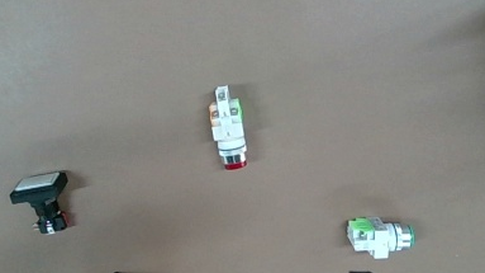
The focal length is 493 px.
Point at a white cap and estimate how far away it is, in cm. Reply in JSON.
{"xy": [39, 183], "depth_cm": 50.5}
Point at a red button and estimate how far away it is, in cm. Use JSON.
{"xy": [230, 130], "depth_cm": 48.1}
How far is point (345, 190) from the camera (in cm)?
52.7
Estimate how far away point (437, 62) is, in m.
0.503
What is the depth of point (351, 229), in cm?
51.4
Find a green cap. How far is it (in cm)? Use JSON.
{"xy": [412, 235], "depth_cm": 50.5}
